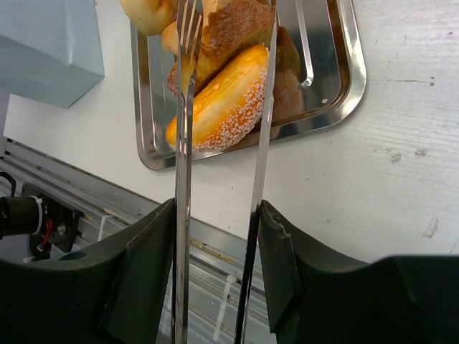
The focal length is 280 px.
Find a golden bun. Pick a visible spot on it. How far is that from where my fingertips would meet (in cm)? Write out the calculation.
Where the fingertips would meet: pixel (217, 207), depth ≈ 14.9 cm
Golden bun: pixel (228, 105), depth ≈ 21.9 cm
Forward = object depth − fingertip depth = 21.9 − 14.9 = 7.0 cm
Right of the fingertips ≈ 0.5 cm
Down from the fingertips ≈ -7.2 cm
Straight-line distance = √(forward² + right² + down²) = √(7.0² + 0.5² + (-7.2)²) = 10.1 cm
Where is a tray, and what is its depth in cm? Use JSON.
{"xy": [324, 32], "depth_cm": 23.5}
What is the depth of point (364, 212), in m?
0.211
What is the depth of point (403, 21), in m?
0.204
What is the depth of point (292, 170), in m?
0.245
